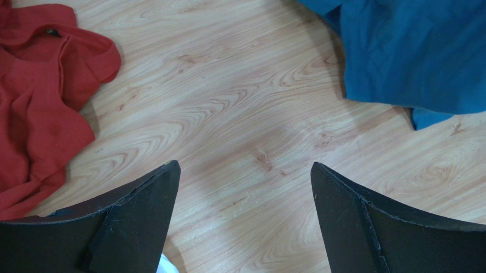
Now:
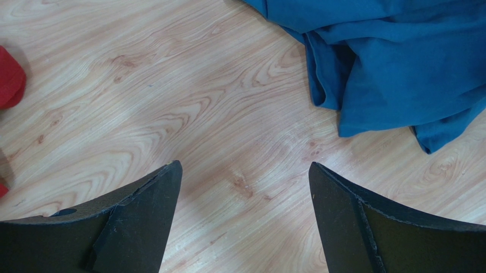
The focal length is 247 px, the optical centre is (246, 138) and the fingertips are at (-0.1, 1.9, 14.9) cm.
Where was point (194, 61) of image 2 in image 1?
[238, 63]
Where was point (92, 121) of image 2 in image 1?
[158, 98]
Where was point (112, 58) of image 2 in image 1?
[179, 56]
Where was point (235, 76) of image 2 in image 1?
[267, 76]
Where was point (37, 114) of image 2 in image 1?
[123, 89]
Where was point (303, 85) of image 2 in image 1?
[321, 88]
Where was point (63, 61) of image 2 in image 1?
[146, 55]
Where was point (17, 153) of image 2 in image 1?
[105, 115]
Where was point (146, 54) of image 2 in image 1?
[204, 55]
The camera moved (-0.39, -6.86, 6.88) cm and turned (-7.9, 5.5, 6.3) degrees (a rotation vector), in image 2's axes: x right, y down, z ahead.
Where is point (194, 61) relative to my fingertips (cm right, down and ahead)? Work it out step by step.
In image 1: (238, 63)
Lens distortion: small
Corrected for the turn = (238, 63) rotated by (7.9, -5.5, -6.3) degrees = (202, 26)
Disparity in y = 26 − 61 = -35 px
Pixels from centre = 26 − 138 = -112 px
Depth = (focal length × move down − pixels from centre × move ahead) / disparity = (247 × (-6.86) − (-112) × 6.88) / (-35) = (-1694.42 − (-770.56)) / (-35) = -923.86 / (-35) = 26.4 cm
Right of the camera = (x − centre x) × depth / focal length = (194 − 246) × 26.4 / 247 = -5.6 cm
Down from the camera = (y − centre y) × depth / focal length = (61 − 138) × 26.4 / 247 = -8.2 cm
Offset = (right, down, depth) − fingertips = (-5.6, -8.2, 26.4) − (-0.1, 1.9, 14.9) = (-5.5, -10.1, 11.5) cm
If I closed now, would that point be between the fingertips? no
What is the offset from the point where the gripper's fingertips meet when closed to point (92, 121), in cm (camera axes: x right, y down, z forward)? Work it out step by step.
In image 1: (158, 98)
Lens distortion: small
Corrected for the turn = (158, 98) rotated by (7.9, -5.5, -6.3) degrees = (121, 72)
Disparity in y = 72 − 121 = -49 px
Pixels from centre = 72 − 138 = -66 px
Depth = (focal length × move down − pixels from centre × move ahead) / disparity = (247 × (-6.86) − (-66) × 6.88) / (-49) = (-1694.42 − (-454.08)) / (-49) = -1240.34 / (-49) = 25.3 cm
Right of the camera = (x − centre x) × depth / focal length = (92 − 246) × 25.3 / 247 = -15.8 cm
Down from the camera = (y − centre y) × depth / focal length = (121 − 138) × 25.3 / 247 = -1.7 cm
Offset = (right, down, depth) − fingertips = (-15.8, -1.7, 25.3) − (-0.1, 1.9, 14.9) = (-15.7, -3.6, 10.4) cm
If I closed now, would that point be between the fingertips? no
